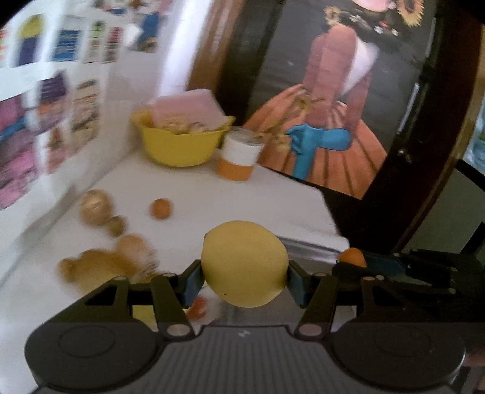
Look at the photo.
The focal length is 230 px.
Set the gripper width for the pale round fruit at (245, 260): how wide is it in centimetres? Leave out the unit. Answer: 5.2
